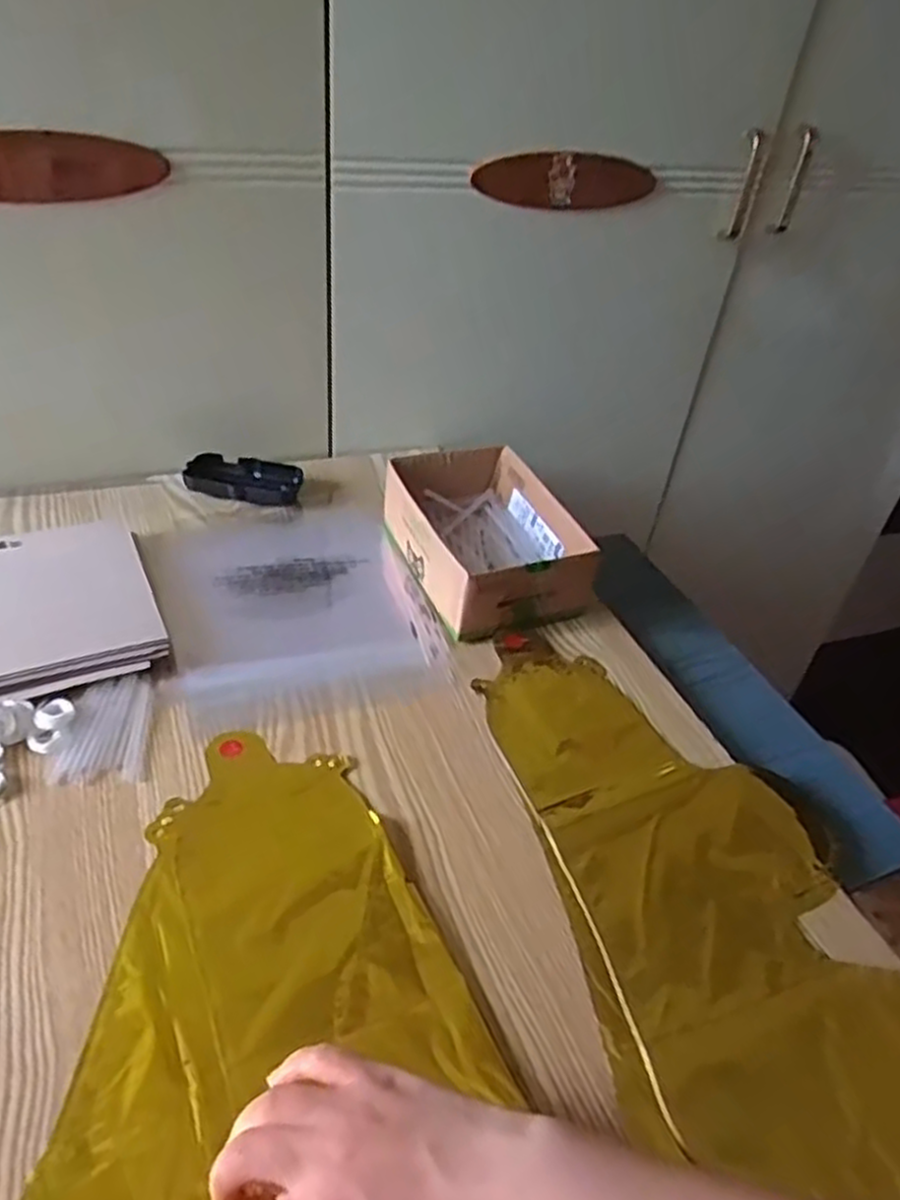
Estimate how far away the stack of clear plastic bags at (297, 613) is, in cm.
65.7
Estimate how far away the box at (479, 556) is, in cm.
68.3
